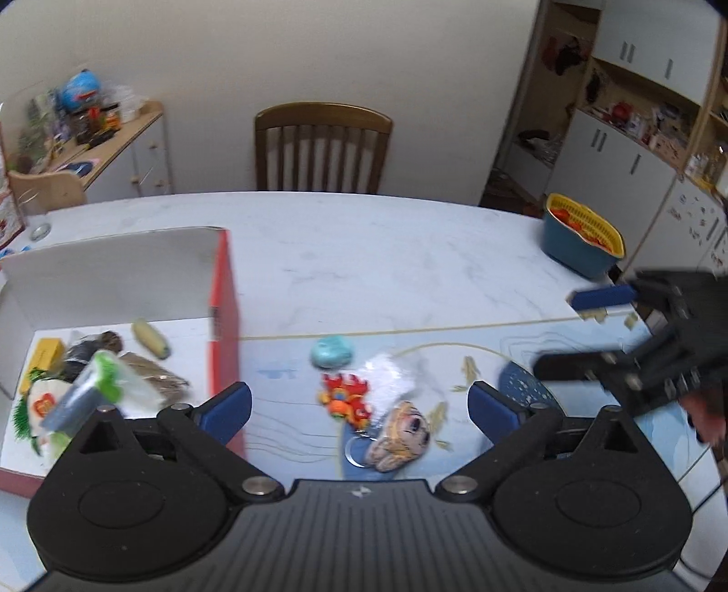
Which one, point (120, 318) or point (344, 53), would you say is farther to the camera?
point (344, 53)

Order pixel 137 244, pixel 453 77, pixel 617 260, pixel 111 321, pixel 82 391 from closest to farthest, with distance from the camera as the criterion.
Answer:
1. pixel 82 391
2. pixel 137 244
3. pixel 111 321
4. pixel 617 260
5. pixel 453 77

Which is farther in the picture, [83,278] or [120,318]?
[120,318]

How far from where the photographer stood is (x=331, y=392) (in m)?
0.29

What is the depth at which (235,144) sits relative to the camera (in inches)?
40.94

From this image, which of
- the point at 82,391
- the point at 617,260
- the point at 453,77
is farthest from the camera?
the point at 453,77

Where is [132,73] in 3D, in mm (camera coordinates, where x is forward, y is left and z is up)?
(729, 744, 752)

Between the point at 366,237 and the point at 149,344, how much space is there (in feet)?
1.05

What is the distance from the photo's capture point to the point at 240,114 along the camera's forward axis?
967 mm

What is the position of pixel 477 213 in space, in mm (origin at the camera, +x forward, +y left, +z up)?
(599, -222, 169)

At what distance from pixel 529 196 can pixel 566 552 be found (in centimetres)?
306.1

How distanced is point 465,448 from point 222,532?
0.893 feet

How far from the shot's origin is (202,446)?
0.239 ft

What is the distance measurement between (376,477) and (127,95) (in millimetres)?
1160

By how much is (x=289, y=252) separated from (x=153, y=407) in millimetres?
277

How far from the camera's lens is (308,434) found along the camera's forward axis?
10.49 inches

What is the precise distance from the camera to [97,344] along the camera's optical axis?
25.5 centimetres

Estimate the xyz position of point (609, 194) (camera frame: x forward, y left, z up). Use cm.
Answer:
(174.4, -167.1, 72.5)

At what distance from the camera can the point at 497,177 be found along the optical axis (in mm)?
2736

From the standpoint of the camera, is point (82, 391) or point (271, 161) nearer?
point (82, 391)

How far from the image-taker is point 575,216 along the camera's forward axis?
0.56 meters

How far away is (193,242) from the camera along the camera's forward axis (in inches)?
10.58

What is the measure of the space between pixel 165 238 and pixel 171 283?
5.1cm
